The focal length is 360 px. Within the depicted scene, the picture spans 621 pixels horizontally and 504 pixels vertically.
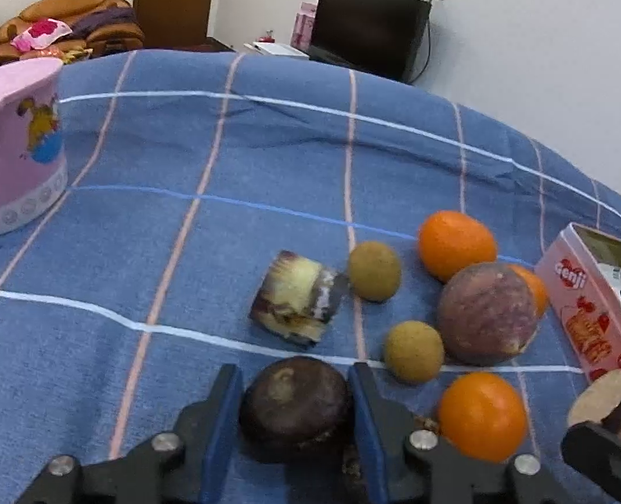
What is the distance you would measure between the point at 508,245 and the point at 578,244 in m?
0.06

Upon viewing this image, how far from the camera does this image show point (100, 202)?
7.13 inches

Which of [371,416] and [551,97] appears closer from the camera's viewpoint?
[371,416]

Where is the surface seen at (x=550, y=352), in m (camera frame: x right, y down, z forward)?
(0.147, 0.057, 0.174)

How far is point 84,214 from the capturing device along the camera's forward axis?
172 mm

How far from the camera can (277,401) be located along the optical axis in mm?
101

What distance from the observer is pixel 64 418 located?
94 millimetres

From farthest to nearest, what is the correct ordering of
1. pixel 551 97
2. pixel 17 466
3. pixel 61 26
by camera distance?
pixel 61 26, pixel 551 97, pixel 17 466

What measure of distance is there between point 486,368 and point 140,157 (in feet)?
0.80

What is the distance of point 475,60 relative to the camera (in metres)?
1.18

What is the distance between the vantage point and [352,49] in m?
1.56

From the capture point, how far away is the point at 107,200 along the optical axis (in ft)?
0.60

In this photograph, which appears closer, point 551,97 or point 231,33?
point 551,97

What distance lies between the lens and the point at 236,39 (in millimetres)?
3024

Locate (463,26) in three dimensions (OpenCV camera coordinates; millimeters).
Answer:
(641, -951, 1167)

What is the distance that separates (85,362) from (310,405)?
8.8cm

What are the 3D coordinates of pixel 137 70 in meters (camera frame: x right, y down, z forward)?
(-0.133, -0.147, 0.231)

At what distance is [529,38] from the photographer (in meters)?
0.95

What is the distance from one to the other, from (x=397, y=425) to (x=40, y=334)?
0.453 feet

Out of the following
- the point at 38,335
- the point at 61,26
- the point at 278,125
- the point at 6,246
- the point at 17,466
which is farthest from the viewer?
the point at 61,26

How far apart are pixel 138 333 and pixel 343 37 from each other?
1.86 meters

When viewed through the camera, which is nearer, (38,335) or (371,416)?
(371,416)

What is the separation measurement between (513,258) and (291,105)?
19.6 cm
